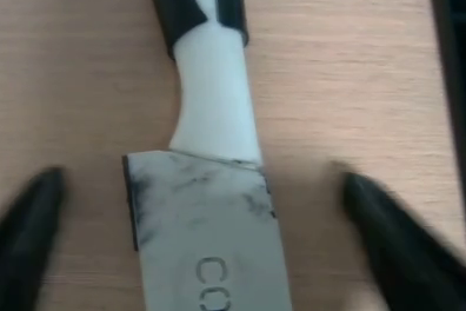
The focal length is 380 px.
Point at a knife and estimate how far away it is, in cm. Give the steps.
Position in the image: (207, 255)
Edges: (129, 205), (267, 185)
Size in pixels = sqrt((267 - 129)**2 + (205 - 185)**2) = 139 px
True size ~ 4.7 cm
Distance = focal length * true size / size in pixels = 380 * 4.7 / 139 = 12.8 cm
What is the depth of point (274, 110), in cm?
15.4
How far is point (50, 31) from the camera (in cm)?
16.0
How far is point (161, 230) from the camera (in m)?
0.126
